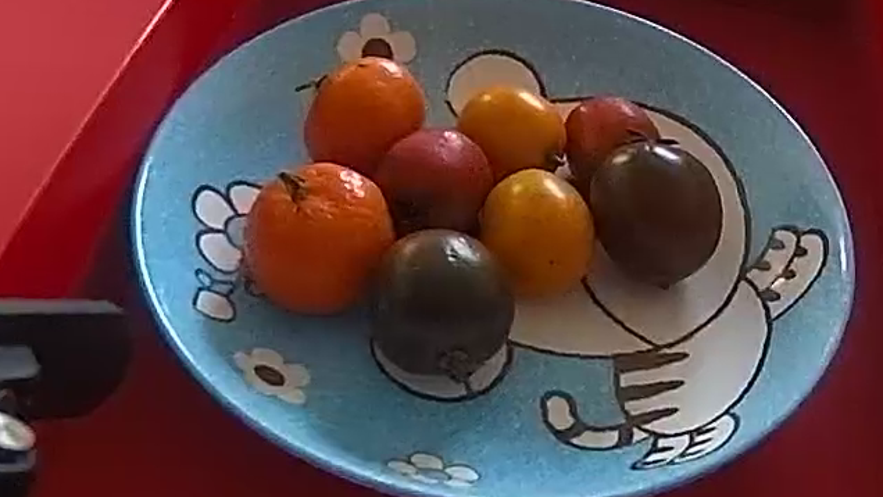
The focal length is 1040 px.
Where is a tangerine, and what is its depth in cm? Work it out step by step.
Position in the image: (320, 238)
Edges: (276, 304), (352, 171)
Span in the image = √((352 - 276)² + (304 - 171)²) = 153 px
Actual span ≈ 4.1 cm
Depth = focal length · actual span / span in the image = 1040 · 4.1 / 153 = 27.9 cm
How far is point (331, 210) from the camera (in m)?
0.268
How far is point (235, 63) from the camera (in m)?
0.319
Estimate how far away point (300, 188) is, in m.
0.267
